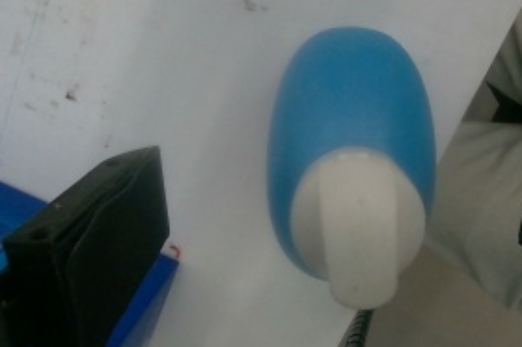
The estimated distance from the white cap at (358,213) to the blue bottle at (353,152) is 0.7 inches.
The true width of the white cap at (358,213) is 1.3 inches.
The depth of the white cap at (358,213) is 3.6 inches.
